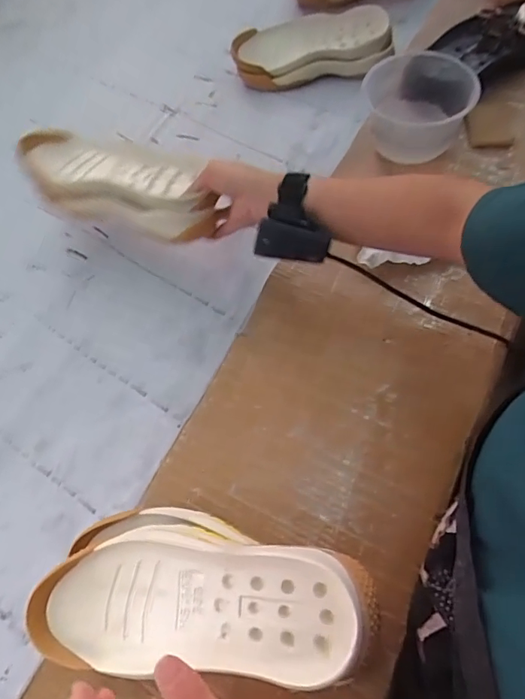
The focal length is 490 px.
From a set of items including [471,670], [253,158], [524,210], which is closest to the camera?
[471,670]

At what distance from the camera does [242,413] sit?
0.503 metres

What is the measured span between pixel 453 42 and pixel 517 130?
17.7 centimetres

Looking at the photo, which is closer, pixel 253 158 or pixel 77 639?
pixel 77 639

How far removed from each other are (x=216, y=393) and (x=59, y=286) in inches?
10.83

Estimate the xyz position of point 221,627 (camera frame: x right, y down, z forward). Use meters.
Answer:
(-0.027, 0.186, 0.331)

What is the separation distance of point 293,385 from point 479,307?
22.5 cm

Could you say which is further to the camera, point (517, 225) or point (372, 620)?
point (517, 225)

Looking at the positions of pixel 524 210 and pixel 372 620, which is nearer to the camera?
pixel 372 620

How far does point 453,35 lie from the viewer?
0.703 m

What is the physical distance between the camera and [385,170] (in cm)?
66.0

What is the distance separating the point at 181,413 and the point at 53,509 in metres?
0.162

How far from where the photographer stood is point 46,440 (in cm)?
54.0

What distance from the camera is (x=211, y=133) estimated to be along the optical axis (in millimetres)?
744

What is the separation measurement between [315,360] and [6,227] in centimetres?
48.0

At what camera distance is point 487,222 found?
367mm

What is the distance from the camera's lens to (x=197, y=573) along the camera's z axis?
34.8cm

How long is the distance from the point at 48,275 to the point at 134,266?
0.113 m

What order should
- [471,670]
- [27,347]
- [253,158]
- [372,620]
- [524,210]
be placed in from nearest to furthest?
[471,670] → [372,620] → [524,210] → [27,347] → [253,158]

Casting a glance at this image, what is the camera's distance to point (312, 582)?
31.5 cm

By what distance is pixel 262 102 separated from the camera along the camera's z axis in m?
0.767

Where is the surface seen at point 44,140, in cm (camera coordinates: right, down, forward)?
(-26.4, -25.3, 59.9)

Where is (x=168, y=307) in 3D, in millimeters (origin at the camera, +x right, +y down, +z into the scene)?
(-116, -52, 605)
